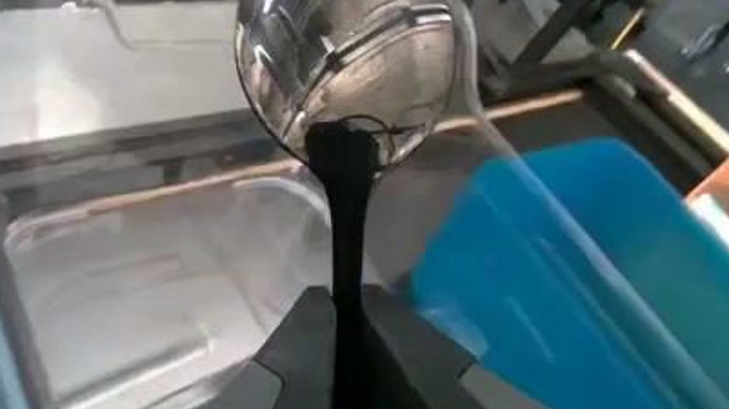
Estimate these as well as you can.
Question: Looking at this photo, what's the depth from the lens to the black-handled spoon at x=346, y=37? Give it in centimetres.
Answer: 10.1 centimeters

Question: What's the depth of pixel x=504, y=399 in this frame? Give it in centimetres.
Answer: 6.8 centimeters

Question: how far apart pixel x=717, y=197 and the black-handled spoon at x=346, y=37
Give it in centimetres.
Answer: 37.5 centimeters

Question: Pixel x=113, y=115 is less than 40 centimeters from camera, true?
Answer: yes

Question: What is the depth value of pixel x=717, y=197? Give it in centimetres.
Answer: 40.1 centimeters

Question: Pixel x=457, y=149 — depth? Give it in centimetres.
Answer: 36.1 centimeters

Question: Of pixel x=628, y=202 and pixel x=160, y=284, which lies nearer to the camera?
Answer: pixel x=160, y=284

